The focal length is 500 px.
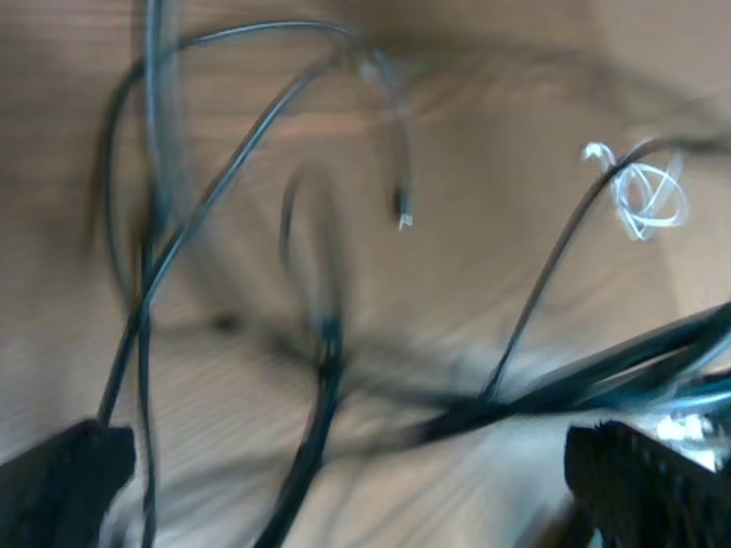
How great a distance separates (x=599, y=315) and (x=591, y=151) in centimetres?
21.5

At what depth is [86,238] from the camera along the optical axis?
0.718ft

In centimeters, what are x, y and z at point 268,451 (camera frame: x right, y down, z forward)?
(-5.2, 9.5, 26.4)

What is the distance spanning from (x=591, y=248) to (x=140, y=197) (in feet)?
1.695

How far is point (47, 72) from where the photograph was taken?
0.715 feet

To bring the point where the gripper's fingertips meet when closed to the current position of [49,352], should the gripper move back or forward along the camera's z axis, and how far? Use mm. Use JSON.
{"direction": "forward", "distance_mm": 107}

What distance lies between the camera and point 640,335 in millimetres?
657

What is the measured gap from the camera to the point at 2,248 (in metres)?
0.196

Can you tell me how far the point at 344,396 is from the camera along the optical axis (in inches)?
12.04

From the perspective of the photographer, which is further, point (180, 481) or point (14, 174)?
point (180, 481)

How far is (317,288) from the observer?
0.304 metres

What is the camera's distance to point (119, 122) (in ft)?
0.776

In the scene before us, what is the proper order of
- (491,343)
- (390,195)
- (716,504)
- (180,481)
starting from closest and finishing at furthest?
(716,504) < (180,481) < (390,195) < (491,343)

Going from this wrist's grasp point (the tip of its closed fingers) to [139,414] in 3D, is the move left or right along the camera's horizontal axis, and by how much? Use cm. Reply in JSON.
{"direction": "left", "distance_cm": 10.0}

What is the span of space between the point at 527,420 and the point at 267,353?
0.894 feet

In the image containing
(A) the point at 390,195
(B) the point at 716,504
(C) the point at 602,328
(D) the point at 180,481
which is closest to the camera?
(B) the point at 716,504

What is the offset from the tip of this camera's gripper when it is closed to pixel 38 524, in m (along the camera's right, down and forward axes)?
(-0.046, 0.004, -0.023)

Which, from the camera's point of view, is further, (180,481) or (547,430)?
(547,430)

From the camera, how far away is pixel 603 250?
61.5cm

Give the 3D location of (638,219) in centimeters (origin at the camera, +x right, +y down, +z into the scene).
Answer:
(39.4, -7.8, 71.7)

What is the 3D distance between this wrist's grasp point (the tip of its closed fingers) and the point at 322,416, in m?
0.204

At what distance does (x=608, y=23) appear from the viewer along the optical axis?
70.8 centimetres

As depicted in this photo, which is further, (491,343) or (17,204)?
(491,343)

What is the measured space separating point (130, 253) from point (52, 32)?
0.107 metres

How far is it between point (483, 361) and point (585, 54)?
1.649ft

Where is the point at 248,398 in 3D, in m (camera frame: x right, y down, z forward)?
(-0.062, 0.066, 0.261)

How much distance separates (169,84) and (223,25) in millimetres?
57
